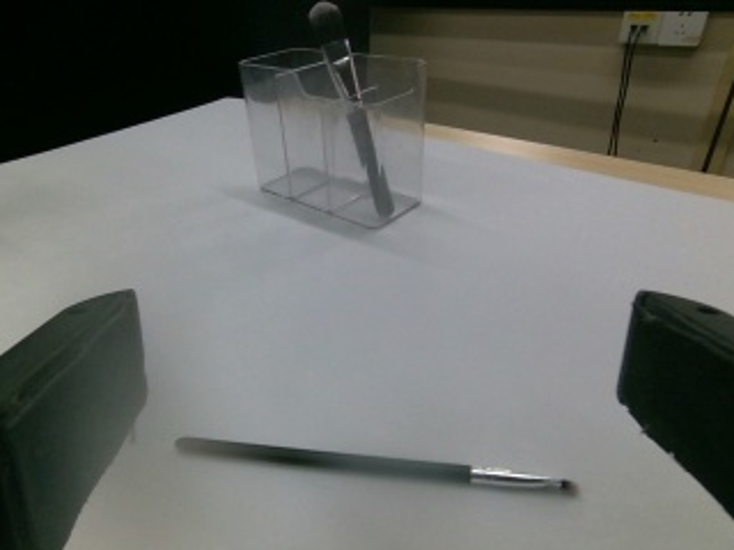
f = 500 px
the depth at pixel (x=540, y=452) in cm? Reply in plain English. It's 19.1cm away.
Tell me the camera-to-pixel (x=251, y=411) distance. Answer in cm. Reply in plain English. Its depth is about 21.2cm.
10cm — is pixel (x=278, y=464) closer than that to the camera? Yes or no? No.
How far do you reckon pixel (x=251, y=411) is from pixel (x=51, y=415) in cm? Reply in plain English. ~15.9cm
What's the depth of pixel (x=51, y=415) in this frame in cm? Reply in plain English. 5.9cm or so.
